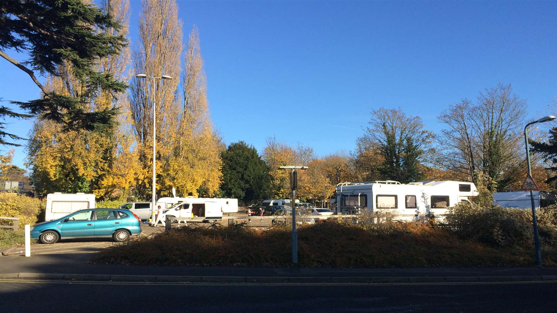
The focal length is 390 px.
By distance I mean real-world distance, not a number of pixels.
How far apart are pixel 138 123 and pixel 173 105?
3.43m

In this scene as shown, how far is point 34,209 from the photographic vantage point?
2158 cm

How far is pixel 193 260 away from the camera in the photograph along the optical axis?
1101 cm

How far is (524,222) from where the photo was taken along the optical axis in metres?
14.8

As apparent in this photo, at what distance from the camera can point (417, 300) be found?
7645 mm

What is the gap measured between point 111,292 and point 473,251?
10844 millimetres

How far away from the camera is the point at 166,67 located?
35562 mm

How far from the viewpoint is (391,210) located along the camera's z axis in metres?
19.2

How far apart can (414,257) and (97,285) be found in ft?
28.5

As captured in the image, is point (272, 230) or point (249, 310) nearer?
point (249, 310)

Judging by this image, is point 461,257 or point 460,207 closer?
point 461,257

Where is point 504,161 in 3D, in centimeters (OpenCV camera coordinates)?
(2017, 48, 3447)

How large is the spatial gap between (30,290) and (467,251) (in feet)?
39.7

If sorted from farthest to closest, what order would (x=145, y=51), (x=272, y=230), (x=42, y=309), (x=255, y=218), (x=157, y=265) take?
1. (x=145, y=51)
2. (x=255, y=218)
3. (x=272, y=230)
4. (x=157, y=265)
5. (x=42, y=309)

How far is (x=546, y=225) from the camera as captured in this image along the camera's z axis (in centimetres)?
1516

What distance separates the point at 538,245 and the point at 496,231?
2.28m

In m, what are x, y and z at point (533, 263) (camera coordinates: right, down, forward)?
(7.86, 3.30, 11.91)

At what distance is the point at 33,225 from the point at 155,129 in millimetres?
9432

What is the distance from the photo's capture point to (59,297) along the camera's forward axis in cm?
738

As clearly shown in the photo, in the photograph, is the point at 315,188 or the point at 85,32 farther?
the point at 315,188

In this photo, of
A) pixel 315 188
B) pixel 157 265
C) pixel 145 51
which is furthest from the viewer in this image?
pixel 315 188

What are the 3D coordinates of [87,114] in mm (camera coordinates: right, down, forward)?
(-8112, -1765, 16406)

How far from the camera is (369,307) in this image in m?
7.03
